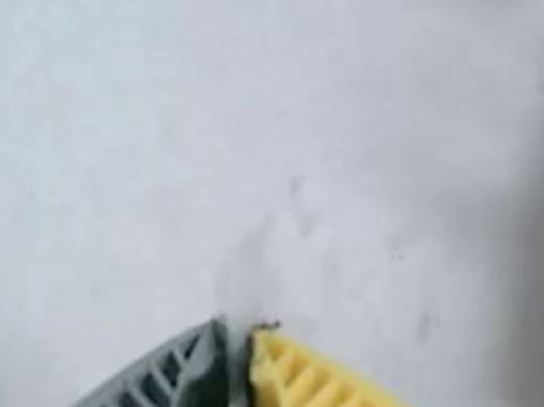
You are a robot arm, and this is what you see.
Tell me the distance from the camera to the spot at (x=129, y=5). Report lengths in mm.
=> 406 millimeters
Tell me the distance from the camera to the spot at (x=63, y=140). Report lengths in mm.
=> 347 millimeters
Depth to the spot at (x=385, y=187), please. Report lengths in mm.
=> 333 millimeters
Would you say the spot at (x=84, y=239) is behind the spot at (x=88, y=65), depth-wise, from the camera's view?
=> Nope
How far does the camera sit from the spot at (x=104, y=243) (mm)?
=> 315 millimeters
